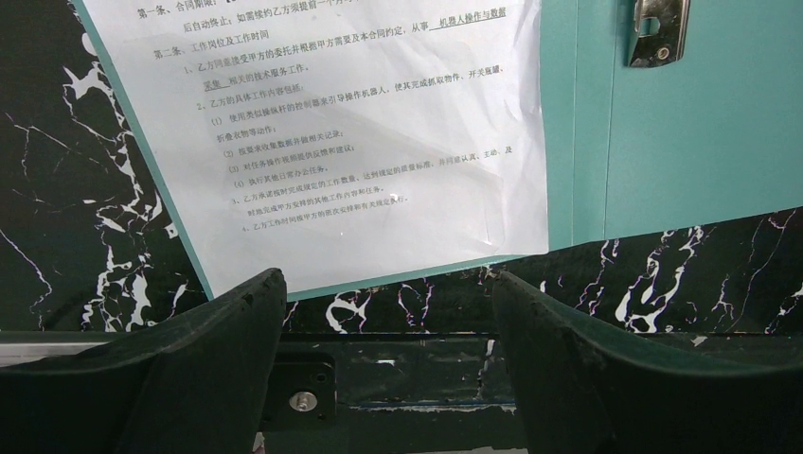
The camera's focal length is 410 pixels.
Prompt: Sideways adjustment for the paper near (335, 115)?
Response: 0.028 m to the left

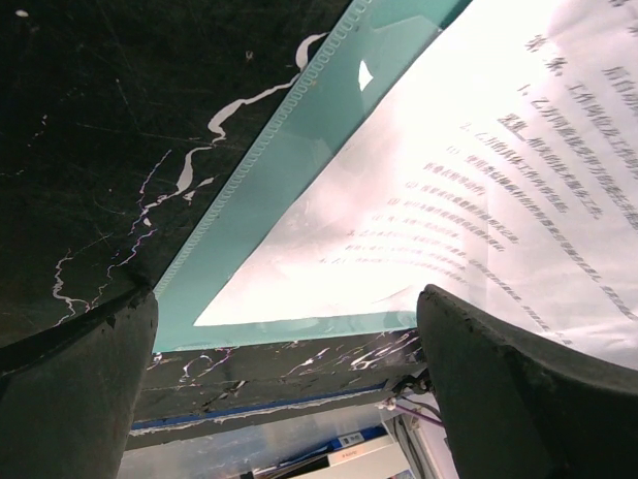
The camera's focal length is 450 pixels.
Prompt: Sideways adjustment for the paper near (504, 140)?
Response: 0.068 m to the right

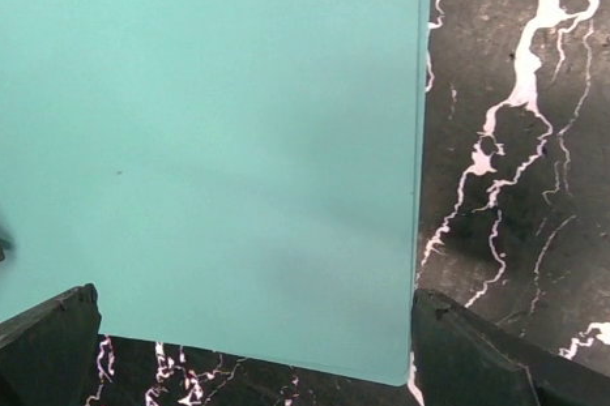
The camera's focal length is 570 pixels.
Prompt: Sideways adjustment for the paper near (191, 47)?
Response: 0.030 m to the left

